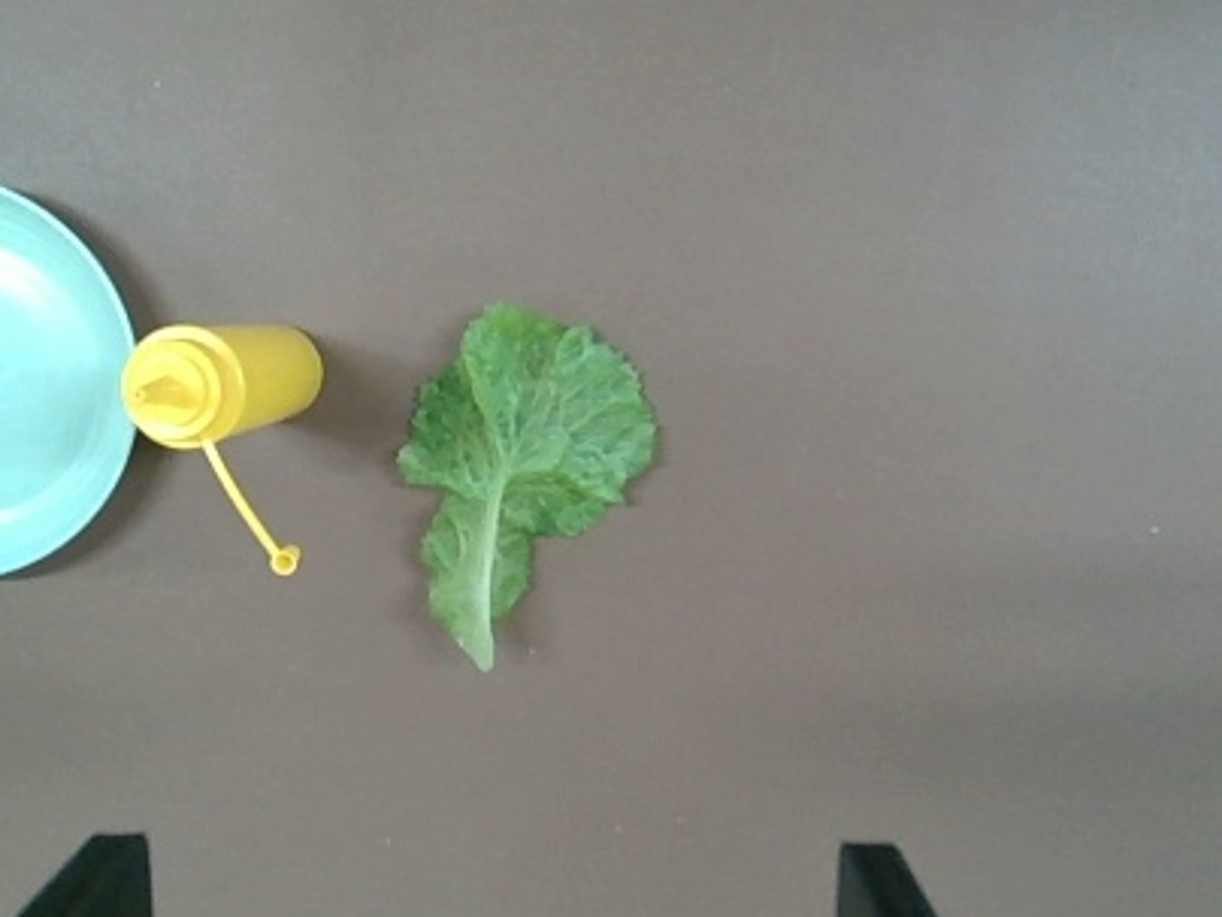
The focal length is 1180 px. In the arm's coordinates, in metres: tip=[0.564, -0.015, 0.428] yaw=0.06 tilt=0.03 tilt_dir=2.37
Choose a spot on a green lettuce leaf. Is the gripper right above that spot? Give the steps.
Green lettuce leaf: pixel (524, 455)
Spot straight below the gripper: (571, 486)
Offset right in the picture ≈ -0.022 m
Offset up in the picture ≈ 0.016 m
Picture right, in the arm's axes = (cos(yaw), sin(yaw)) = (cos(0.06), sin(0.06)) = (0.998, 0.060)
Picture up, in the arm's axes = (-sin(yaw), cos(yaw)) = (-0.060, 0.998)
Move = offset right × picture right + offset up × picture up = -0.022 × (0.998, 0.060) + 0.016 × (-0.060, 0.998) = (-0.023, 0.015) m
Target = tip + move = (0.564, -0.015) + (-0.023, 0.015) = (0.541, 0.000) m
Length of the move = √((-0.023)² + 0.015²) = 0.027 m
Lined up (within 0.02 m)? 0.027 ≥ 0.02, so no
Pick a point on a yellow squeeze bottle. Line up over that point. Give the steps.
Yellow squeeze bottle: pixel (222, 379)
Spot straight below the gripper: (571, 486)
Offset right in the picture ≈ -0.129 m
Offset up in the picture ≈ 0.060 m
Picture right, in the arm's axes = (cos(yaw), sin(yaw)) = (cos(0.06), sin(0.06)) = (0.998, 0.060)
Picture up, in the arm's axes = (-sin(yaw), cos(yaw)) = (-0.060, 0.998)
Move = offset right × picture right + offset up × picture up = -0.129 × (0.998, 0.060) + 0.060 × (-0.060, 0.998) = (-0.132, 0.052) m
Target = tip + move = (0.564, -0.015) + (-0.132, 0.052) = (0.432, 0.037) m
Length of the move = √((-0.132)² + 0.052²) = 0.142 m
Lined up to begin with (within 0.02 m)? 0.142 ≥ 0.02, so no
